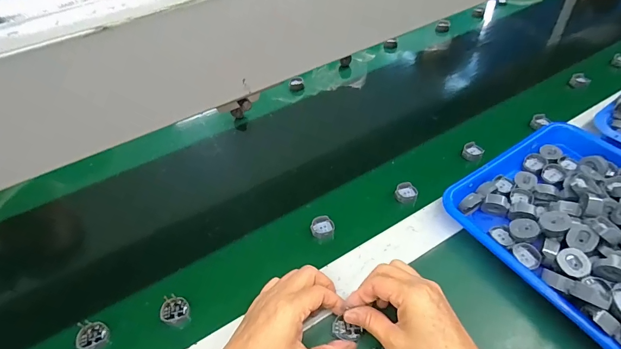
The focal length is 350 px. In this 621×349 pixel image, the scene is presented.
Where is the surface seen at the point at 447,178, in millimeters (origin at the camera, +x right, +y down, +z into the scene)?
(194, 6, 491)

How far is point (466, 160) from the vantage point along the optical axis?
504 millimetres

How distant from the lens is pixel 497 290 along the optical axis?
37.9cm

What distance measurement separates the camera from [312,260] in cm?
43.8

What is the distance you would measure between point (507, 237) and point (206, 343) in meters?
0.347

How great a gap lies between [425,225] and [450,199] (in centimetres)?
4.3

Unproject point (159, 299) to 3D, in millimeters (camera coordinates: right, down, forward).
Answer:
(-171, 142, 392)

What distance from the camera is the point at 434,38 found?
0.789 m

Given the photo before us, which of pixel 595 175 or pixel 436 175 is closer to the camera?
pixel 595 175

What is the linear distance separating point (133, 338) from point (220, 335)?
10.1cm

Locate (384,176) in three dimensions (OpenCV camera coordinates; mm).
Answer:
(104, 3, 488)

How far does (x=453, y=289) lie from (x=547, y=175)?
7.81 inches

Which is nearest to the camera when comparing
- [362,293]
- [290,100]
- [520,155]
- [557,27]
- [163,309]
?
[362,293]

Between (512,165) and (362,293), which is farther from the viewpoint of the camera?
(512,165)

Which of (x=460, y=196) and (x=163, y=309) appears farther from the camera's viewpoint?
(x=460, y=196)

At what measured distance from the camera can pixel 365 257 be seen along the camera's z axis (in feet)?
1.313

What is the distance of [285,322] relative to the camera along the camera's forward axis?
0.979 ft

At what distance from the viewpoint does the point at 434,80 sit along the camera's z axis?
4.466ft

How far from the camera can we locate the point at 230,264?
0.431 metres

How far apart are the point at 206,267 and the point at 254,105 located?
44.7 cm

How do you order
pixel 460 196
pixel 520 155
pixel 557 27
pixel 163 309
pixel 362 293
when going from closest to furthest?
pixel 362 293
pixel 163 309
pixel 460 196
pixel 520 155
pixel 557 27

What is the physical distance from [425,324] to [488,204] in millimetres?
203

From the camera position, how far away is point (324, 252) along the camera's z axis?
0.440 m
